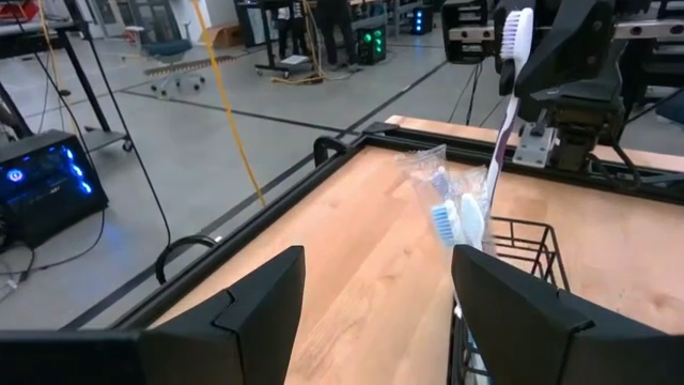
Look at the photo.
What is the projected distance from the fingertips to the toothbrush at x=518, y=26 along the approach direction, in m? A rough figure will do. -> 0.16 m
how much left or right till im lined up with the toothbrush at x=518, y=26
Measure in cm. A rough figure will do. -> Right by 11 cm
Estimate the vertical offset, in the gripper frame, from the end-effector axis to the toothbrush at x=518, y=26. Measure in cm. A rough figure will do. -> Up by 8 cm
